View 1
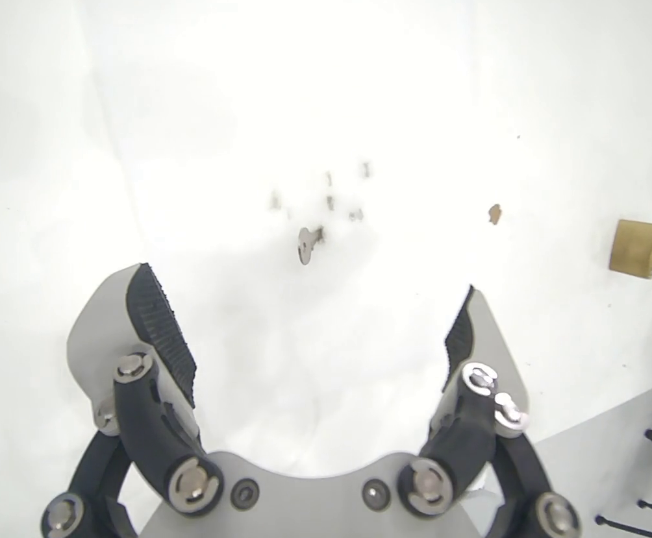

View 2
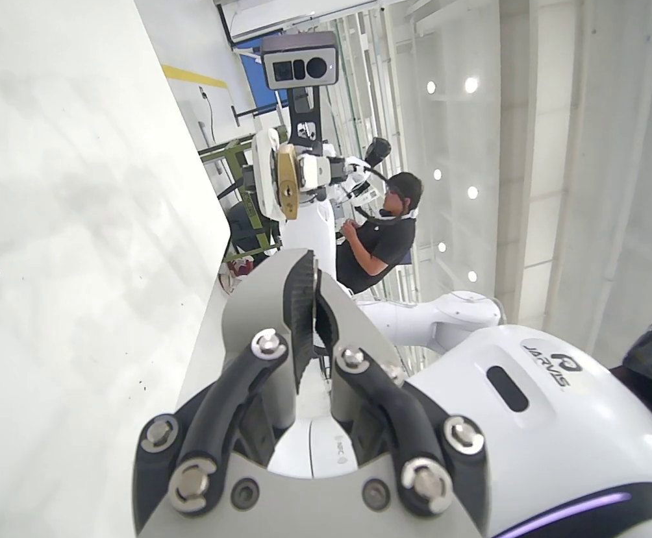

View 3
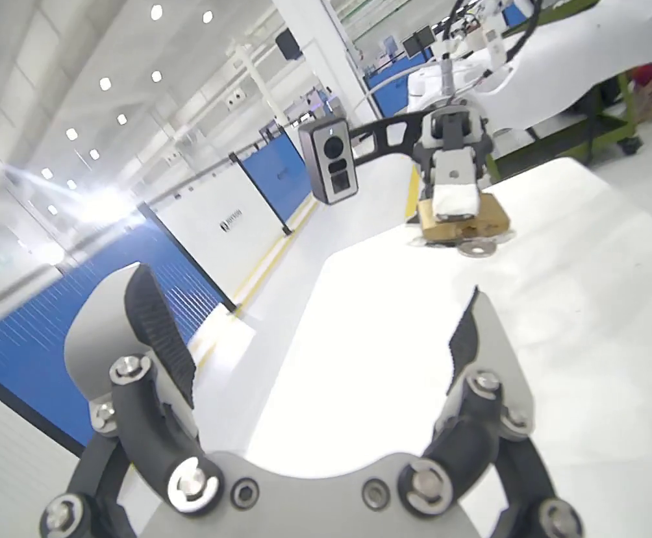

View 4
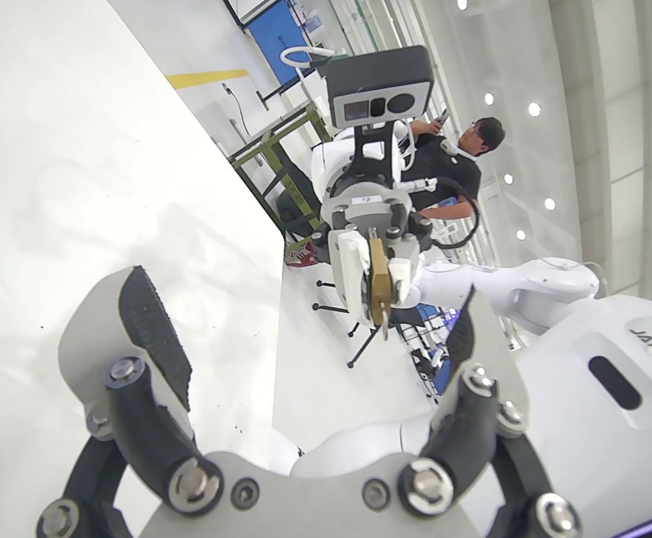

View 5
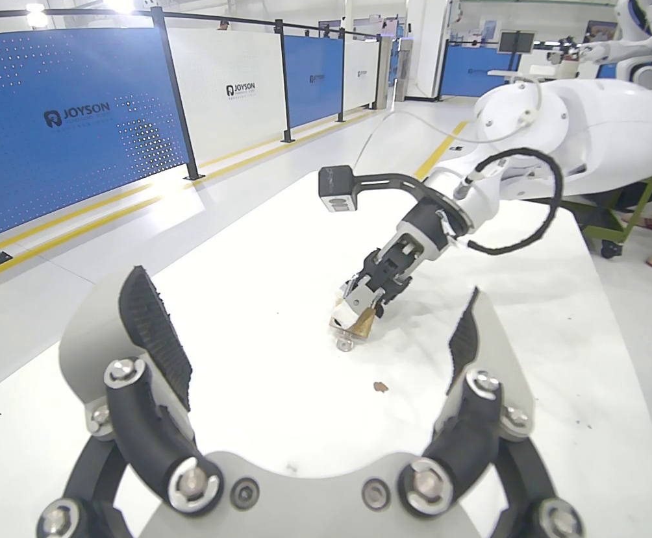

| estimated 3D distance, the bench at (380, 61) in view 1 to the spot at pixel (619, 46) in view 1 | 20 centimeters |
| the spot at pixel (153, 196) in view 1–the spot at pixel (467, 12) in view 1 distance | 21 centimeters |
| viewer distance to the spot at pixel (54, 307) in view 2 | 24 centimeters |
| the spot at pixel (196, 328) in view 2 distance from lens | 48 centimeters |
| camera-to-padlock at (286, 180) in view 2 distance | 20 centimeters |
